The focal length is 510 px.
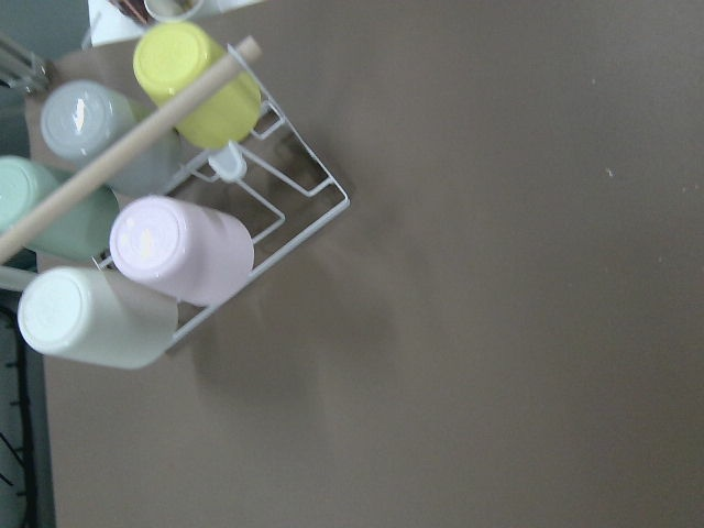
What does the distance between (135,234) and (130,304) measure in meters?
0.056

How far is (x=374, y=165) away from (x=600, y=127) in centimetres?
19.9

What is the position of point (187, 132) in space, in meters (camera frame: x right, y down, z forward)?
(-0.128, -0.105, 0.398)

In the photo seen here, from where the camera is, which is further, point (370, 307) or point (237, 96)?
point (370, 307)

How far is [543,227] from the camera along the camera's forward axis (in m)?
0.438

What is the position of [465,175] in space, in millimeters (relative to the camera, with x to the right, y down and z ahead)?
(101, -82, 457)

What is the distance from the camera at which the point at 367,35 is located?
19.55 inches

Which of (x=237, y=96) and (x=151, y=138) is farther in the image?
(x=237, y=96)

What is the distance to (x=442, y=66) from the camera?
1.569 feet

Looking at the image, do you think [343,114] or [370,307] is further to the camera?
[343,114]

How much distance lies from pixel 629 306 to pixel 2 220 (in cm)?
46.5

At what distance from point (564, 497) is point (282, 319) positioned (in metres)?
0.274

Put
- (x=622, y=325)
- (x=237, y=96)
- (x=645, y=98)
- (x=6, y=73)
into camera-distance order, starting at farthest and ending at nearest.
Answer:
1. (x=6, y=73)
2. (x=645, y=98)
3. (x=622, y=325)
4. (x=237, y=96)

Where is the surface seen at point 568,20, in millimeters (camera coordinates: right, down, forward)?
(197, -225, 466)

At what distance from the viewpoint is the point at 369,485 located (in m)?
0.427

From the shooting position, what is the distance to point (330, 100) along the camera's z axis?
1.612 feet

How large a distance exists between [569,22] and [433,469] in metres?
0.413

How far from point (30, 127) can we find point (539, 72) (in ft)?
1.686

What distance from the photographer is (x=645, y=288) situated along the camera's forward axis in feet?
1.366

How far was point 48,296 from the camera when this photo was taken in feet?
1.054

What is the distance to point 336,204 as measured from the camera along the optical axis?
47.1cm

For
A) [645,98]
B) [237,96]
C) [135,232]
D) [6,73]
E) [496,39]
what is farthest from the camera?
[6,73]

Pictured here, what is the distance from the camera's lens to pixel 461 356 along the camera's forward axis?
431mm
